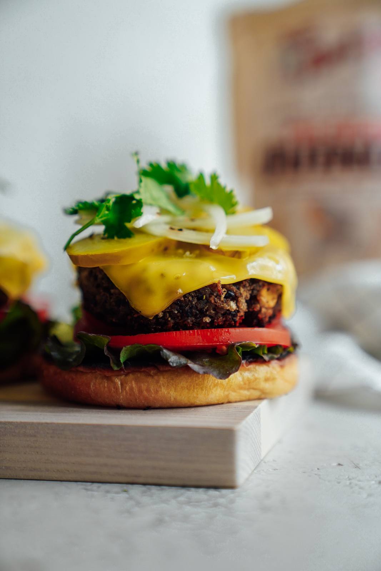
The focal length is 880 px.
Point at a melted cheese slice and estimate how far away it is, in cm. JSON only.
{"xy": [199, 273], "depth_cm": 35.4}
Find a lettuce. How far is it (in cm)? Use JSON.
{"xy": [155, 354], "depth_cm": 35.9}
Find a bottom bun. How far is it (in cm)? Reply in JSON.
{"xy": [169, 385], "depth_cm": 35.6}
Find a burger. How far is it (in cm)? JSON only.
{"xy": [176, 298], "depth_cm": 35.4}
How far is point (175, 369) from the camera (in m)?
0.356
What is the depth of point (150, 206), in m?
0.384
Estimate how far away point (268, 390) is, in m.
0.371
